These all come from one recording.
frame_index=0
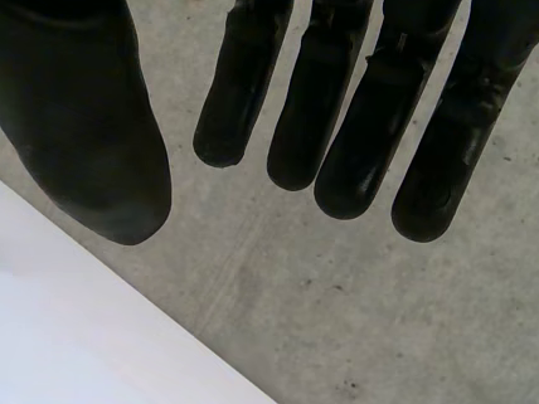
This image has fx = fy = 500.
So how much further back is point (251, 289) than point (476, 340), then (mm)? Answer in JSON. {"result_mm": 110}
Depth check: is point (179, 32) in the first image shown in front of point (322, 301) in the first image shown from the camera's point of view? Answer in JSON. {"result": false}
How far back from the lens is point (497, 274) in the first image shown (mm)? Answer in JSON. {"result_mm": 534}
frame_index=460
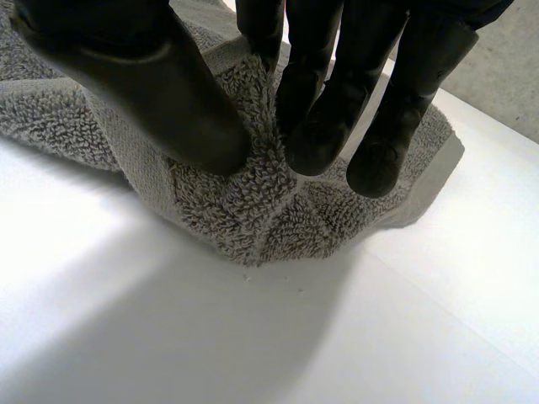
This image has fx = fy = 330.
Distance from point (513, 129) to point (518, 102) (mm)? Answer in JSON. {"result_mm": 43}
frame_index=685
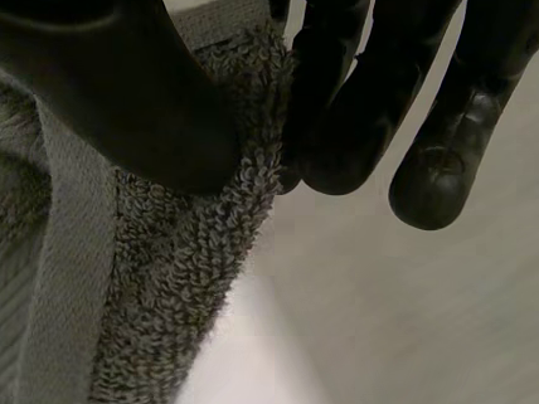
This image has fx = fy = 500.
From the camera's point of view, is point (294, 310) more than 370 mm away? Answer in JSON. {"result": true}
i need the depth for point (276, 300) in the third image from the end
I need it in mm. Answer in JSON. {"result_mm": 631}
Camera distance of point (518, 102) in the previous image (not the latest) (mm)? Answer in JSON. {"result_mm": 550}
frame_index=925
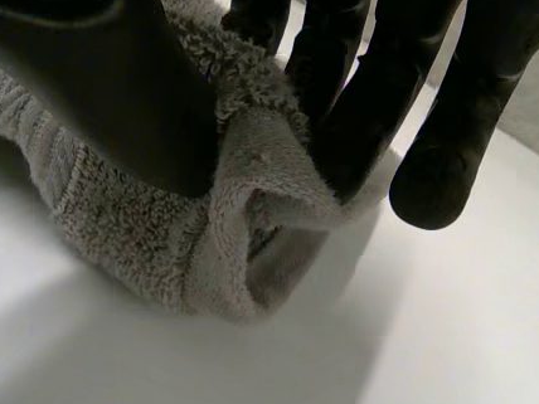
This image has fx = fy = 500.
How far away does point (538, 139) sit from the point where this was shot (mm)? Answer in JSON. {"result_mm": 589}
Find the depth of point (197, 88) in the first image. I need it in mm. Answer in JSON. {"result_mm": 703}
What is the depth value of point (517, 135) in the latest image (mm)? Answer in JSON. {"result_mm": 597}
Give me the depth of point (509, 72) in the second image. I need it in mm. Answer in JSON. {"result_mm": 542}
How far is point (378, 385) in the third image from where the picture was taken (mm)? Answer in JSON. {"result_mm": 610}
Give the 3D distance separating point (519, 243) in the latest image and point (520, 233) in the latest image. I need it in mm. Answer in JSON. {"result_mm": 20}
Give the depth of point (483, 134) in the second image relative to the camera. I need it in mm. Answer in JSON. {"result_mm": 488}
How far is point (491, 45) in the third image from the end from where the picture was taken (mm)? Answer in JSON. {"result_mm": 541}
